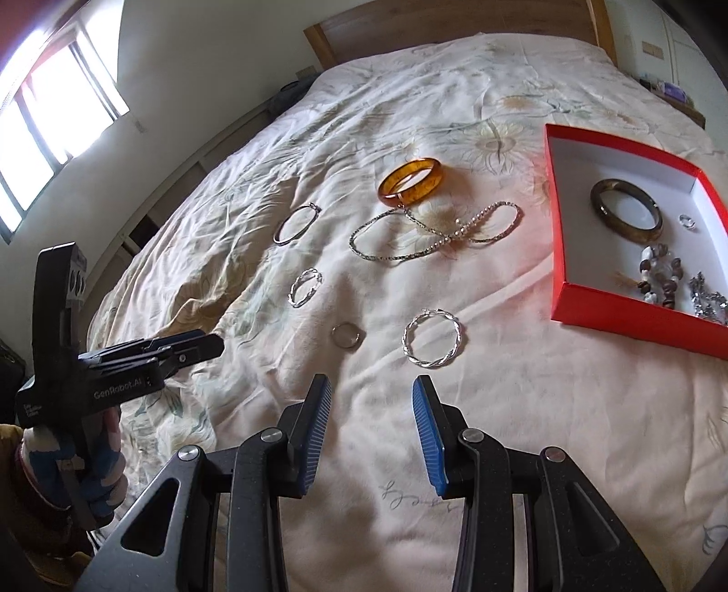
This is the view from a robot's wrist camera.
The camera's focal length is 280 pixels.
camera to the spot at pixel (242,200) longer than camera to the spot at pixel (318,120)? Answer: no
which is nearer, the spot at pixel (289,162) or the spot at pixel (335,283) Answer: Looks like the spot at pixel (335,283).
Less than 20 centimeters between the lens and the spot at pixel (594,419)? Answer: yes
